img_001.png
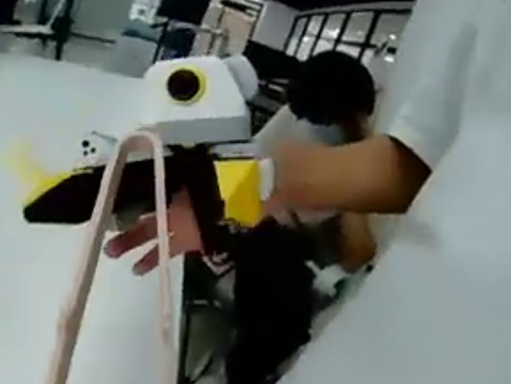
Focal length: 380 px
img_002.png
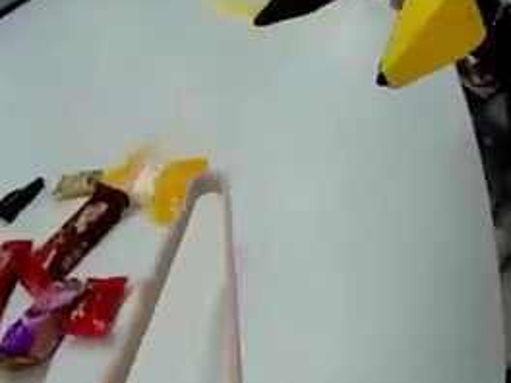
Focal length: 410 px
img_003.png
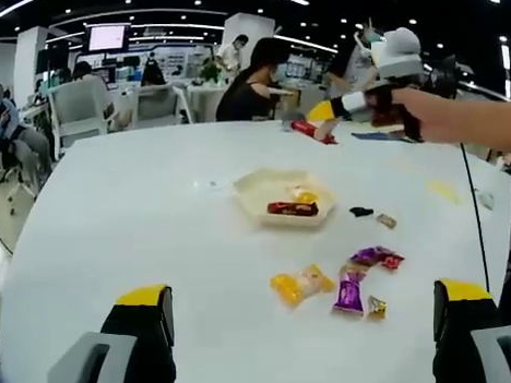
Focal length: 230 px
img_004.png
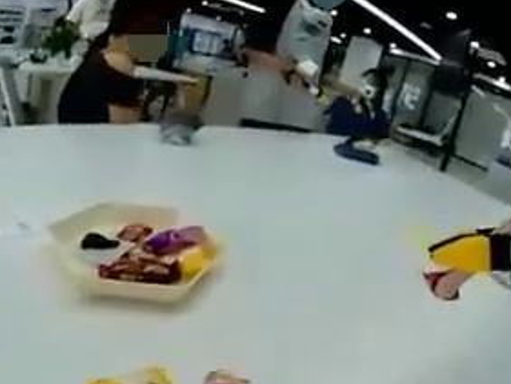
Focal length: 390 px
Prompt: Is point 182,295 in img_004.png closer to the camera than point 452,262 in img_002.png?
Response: No.

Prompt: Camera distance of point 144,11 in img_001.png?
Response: About 495.6 cm.

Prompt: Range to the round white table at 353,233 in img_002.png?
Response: About 24.1 cm.

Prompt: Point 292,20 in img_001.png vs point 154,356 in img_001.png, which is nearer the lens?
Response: Point 154,356 in img_001.png.

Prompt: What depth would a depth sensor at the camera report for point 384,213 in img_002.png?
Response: About 24.8 cm.

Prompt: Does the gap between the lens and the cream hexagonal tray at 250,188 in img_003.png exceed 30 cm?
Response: Yes.

